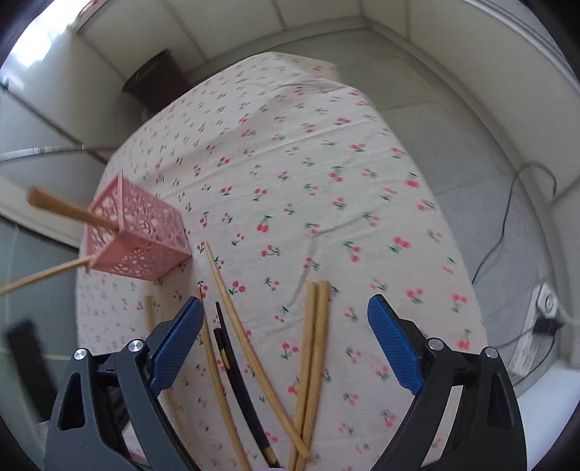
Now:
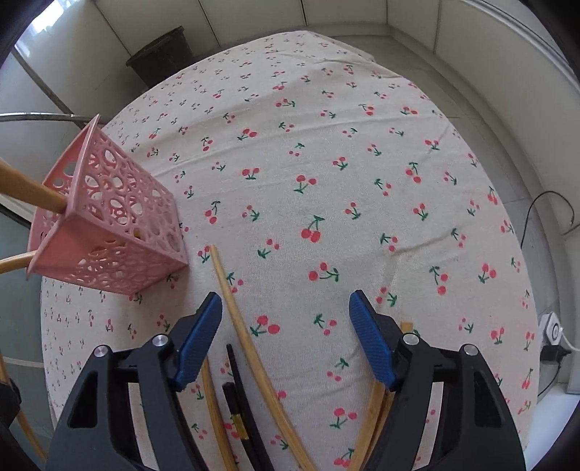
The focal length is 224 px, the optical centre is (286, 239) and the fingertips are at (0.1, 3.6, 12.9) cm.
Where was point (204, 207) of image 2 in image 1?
[198, 216]
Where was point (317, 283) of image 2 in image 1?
[266, 258]
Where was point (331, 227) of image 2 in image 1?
[275, 221]
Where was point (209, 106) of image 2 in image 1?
[196, 139]
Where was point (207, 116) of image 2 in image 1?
[195, 148]
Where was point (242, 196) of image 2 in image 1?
[221, 207]
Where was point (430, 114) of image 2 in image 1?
[361, 120]
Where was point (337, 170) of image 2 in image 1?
[280, 182]
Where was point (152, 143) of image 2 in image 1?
[158, 172]
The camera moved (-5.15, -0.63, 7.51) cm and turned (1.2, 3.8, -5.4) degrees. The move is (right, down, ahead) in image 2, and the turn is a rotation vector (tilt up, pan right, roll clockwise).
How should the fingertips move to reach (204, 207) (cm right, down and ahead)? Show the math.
Match in image 1: (198, 216)
Lens distortion: too large to triangulate
Depth: about 16.4 cm
Right of the camera: about -6.3 cm
Down from the camera: about -2.5 cm
Offset = (right, down, depth) - fingertips = (-6.3, -2.5, 16.4) - (0.1, 3.6, 12.9) = (-6.4, -6.1, 3.5) cm
Between the fingers? no
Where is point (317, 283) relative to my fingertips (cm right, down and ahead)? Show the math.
Match in image 1: (266, 258)
Lens distortion: small
Corrected for the turn = (266, 258) rotated by (-1.2, -3.8, 5.4) degrees = (249, 260)
Disparity in x = 249 - 317 = -68 px
Pixels from centre = 249 - 286 = -37 px
Depth = (focal length * move right - pixels from centre * move ahead) / disparity = (224 * (-5.15) - (-37) * 7.51) / (-68) = (-1153.6 - (-277.87)) / (-68) = -875.73 / (-68) = 12.9 cm
Right of the camera = (x - centre x) * depth / focal length = (317 - 286) * 12.9 / 224 = 1.8 cm
Down from the camera = (y - centre y) * depth / focal length = (283 - 239) * 12.9 / 224 = 2.5 cm
Offset = (right, down, depth) - fingertips = (1.8, 2.5, 12.9) - (0.1, 3.6, 12.9) = (1.7, -1.1, 0.0) cm
Between the fingers? maybe
